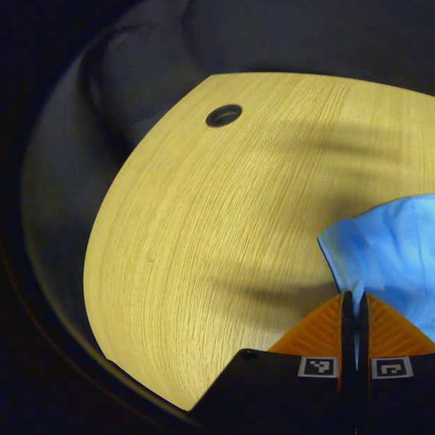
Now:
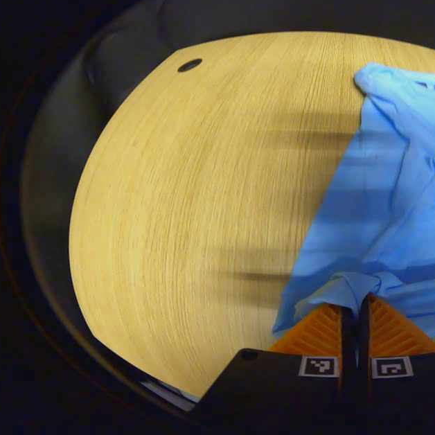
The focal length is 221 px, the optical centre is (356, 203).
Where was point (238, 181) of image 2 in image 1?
hidden
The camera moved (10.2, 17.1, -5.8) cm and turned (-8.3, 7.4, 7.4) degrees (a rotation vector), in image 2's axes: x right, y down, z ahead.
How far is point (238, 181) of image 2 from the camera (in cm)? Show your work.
Same point in image 1: hidden, so can't triangulate
Estimated depth ≈ 21.4 cm
